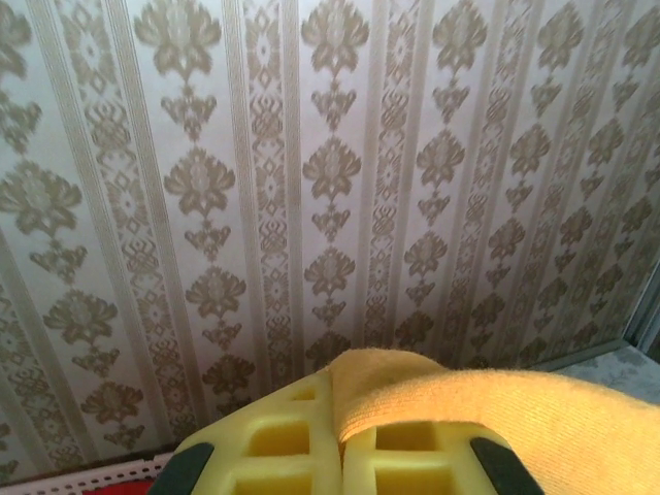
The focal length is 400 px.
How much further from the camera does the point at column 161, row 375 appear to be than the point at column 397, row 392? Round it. roughly 43 cm
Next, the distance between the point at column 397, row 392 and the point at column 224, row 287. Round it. roughly 42 cm
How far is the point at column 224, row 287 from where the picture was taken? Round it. roughly 47 cm
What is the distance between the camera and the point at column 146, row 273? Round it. roughly 43 cm
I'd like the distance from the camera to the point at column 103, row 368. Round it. roughly 47 cm
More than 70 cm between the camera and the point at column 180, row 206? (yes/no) no
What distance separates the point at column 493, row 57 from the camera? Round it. roughly 45 cm
